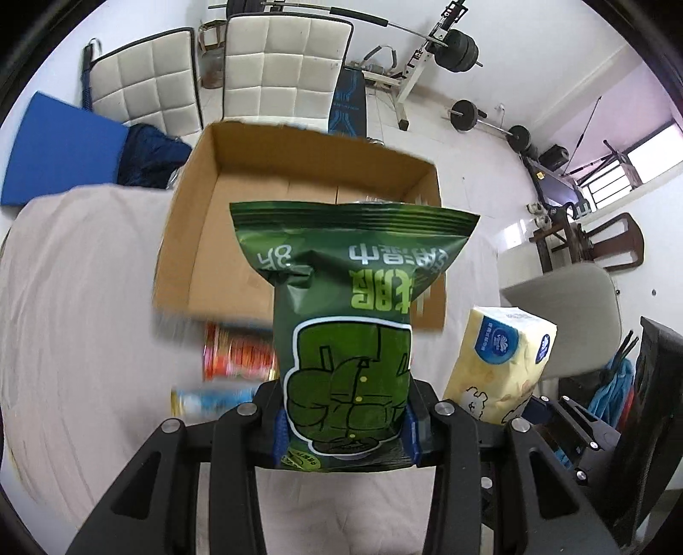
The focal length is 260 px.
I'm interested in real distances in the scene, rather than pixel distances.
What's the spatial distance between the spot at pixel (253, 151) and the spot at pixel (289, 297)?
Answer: It's about 30.4 centimetres.
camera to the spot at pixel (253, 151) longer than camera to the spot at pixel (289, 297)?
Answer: yes
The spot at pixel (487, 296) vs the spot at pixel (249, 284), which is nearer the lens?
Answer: That would be the spot at pixel (249, 284).
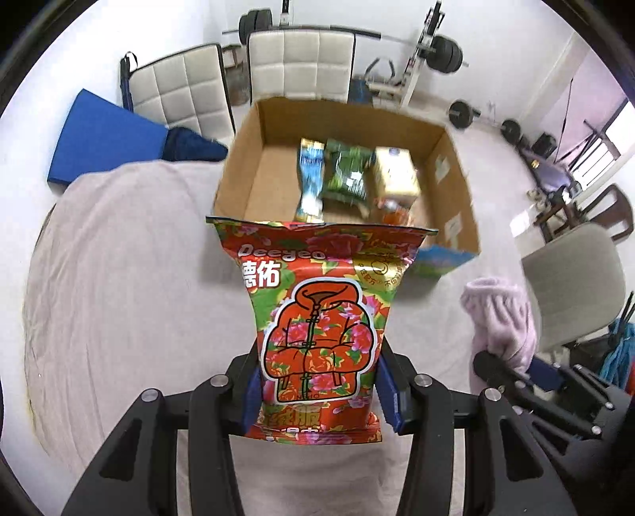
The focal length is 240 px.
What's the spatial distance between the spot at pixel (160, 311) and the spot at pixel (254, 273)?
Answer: It's about 27.4 centimetres.
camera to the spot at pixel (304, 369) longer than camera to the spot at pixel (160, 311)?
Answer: no
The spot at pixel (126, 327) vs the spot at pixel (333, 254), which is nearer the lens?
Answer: That would be the spot at pixel (333, 254).
